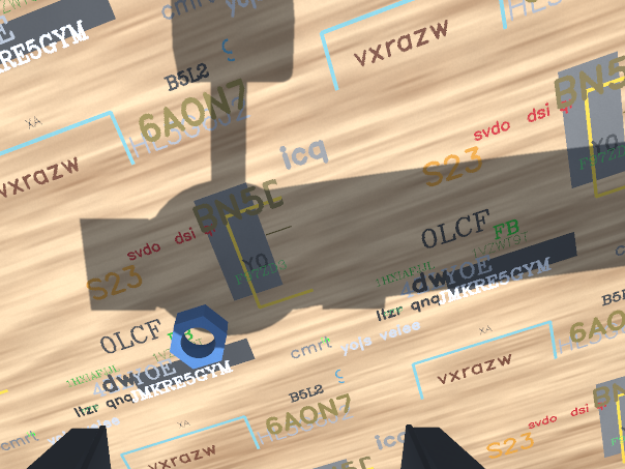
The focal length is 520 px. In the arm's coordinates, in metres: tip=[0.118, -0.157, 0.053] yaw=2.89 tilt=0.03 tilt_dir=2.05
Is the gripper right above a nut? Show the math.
Nut: pixel (195, 350)
Going straight down, the gripper lands at: (251, 265)
Gap right in the picture ≈ -0.029 m
Gap up in the picture ≈ -0.043 m
Picture right, in the arm's axes = (cos(yaw), sin(yaw)) = (cos(2.89), sin(2.89)) = (-0.969, 0.249)
Picture up, in the arm's axes = (-sin(yaw), cos(yaw)) = (-0.249, -0.969)
Move = gap right × picture right + gap up × picture up = -0.029 × (-0.969, 0.249) + (-0.043) × (-0.249, -0.969) = (0.039, 0.034) m
Goal = tip + move = (0.118, -0.157) + (0.039, 0.034) = (0.157, -0.123) m
Length of the move = √(0.039² + 0.034²) = 0.052 m
Lined up (within 0.02 m)? 0.052 ≥ 0.02, so no
